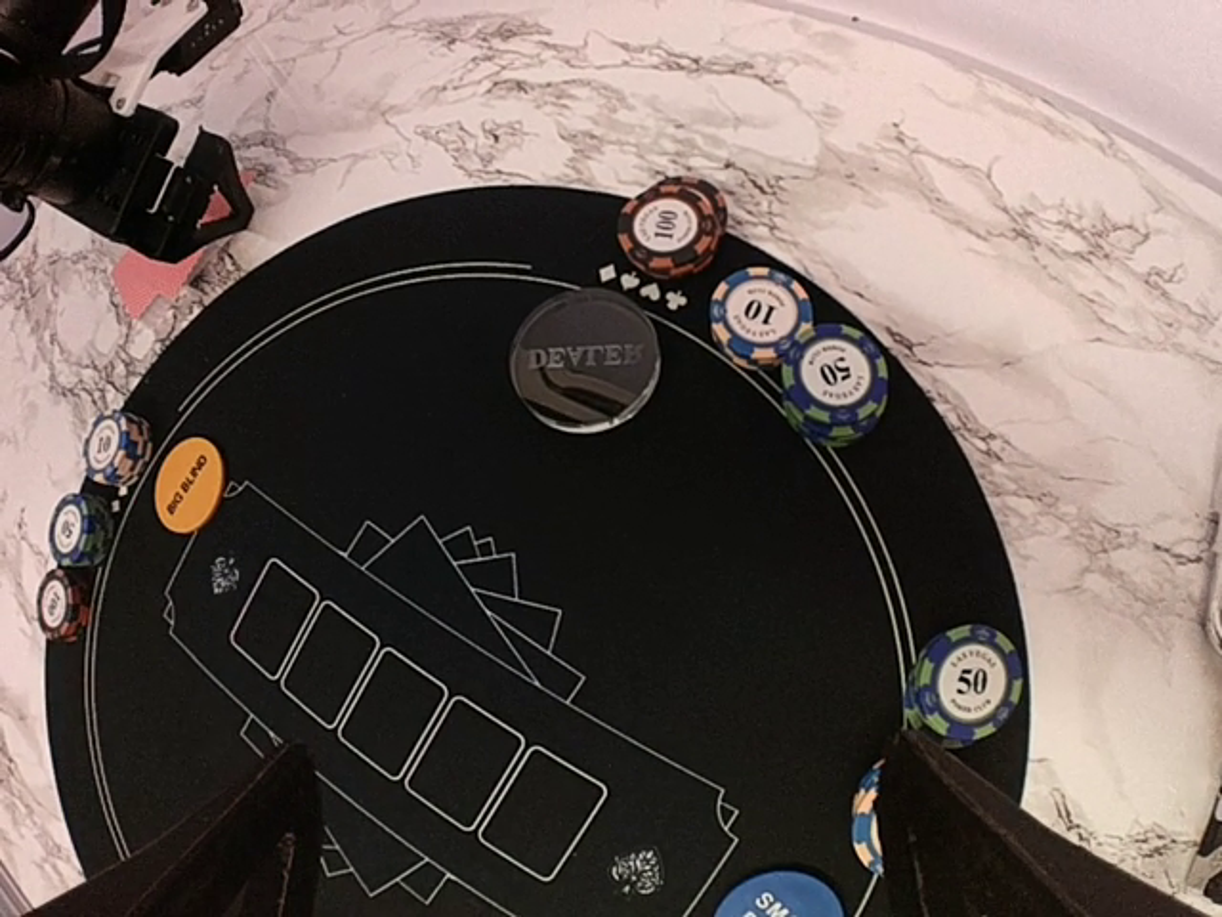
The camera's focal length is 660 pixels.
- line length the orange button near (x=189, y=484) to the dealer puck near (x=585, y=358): 0.205 metres
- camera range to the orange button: 0.284 metres
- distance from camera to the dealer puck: 0.259 metres
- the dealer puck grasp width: 0.060 metres
